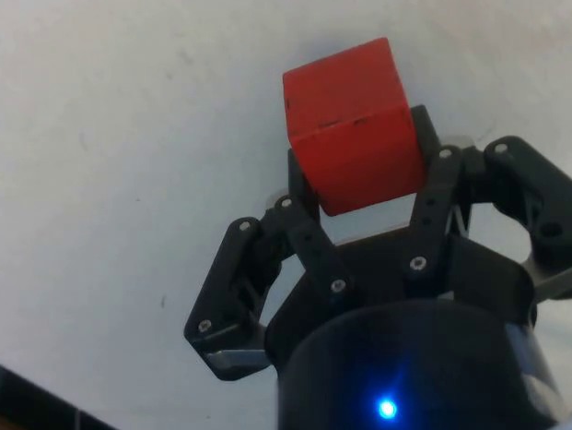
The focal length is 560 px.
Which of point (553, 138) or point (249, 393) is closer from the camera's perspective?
point (553, 138)

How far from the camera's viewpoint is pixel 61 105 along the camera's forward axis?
1.172 feet

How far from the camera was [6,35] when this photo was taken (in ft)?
1.07

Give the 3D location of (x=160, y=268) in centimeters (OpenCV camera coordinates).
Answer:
(-10.4, 4.5, 46.4)

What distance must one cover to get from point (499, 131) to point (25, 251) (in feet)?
1.21

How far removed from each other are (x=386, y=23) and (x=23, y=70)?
21.5cm

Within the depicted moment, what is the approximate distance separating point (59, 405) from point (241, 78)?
487 millimetres

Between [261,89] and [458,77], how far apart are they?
0.12 m

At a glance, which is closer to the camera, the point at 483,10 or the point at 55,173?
the point at 483,10

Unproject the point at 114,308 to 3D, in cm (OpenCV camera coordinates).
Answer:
(-15.4, 8.4, 50.4)

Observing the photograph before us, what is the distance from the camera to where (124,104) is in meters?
0.35

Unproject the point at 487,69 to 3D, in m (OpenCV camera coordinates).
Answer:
(0.116, -0.083, 0.327)

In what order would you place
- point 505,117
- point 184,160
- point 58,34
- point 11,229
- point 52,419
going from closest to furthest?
point 58,34, point 505,117, point 184,160, point 11,229, point 52,419

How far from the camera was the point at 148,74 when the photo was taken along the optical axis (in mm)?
339

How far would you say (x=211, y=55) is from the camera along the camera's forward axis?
32.8cm

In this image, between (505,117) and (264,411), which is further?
(264,411)

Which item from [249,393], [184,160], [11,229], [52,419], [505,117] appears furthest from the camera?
[52,419]

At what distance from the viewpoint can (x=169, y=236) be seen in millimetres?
436

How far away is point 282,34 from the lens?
0.32m

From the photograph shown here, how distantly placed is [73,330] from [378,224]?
0.31 metres

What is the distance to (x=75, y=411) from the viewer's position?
648 millimetres

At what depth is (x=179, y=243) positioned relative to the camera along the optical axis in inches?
17.34

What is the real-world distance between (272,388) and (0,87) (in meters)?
0.39
